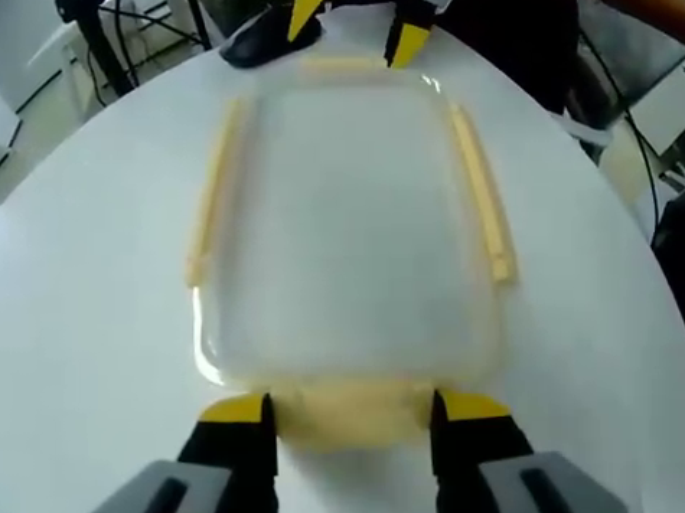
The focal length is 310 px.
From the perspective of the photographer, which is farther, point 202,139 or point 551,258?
point 202,139

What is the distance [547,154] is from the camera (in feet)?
0.568

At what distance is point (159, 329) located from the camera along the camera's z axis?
13.8 centimetres

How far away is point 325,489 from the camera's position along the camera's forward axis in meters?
0.108

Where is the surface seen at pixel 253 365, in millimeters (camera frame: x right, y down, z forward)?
(-42, 50, 130)

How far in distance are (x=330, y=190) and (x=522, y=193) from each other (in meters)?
0.117

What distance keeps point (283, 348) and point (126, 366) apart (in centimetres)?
9.6

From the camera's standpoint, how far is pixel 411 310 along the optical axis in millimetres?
138

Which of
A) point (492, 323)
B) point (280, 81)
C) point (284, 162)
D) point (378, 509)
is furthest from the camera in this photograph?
point (280, 81)

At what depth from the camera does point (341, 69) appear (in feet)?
0.689

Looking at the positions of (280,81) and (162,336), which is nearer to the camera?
(162,336)

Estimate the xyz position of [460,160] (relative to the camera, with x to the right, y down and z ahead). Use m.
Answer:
(0.073, -0.059, 0.171)

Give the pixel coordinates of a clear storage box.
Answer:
(351, 226)

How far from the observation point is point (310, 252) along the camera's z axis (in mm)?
151

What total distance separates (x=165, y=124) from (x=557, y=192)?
0.296 m

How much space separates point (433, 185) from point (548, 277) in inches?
3.36

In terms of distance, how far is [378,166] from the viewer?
0.557 ft

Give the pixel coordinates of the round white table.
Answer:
[55,342]

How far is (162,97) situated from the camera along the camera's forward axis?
216 millimetres
